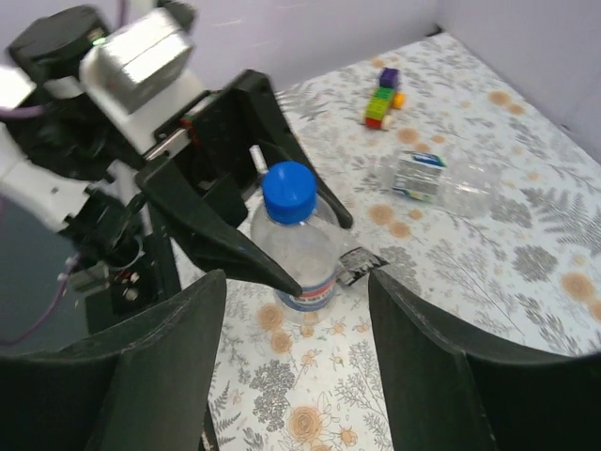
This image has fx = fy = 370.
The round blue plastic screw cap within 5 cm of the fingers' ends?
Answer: no
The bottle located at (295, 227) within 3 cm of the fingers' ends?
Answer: no
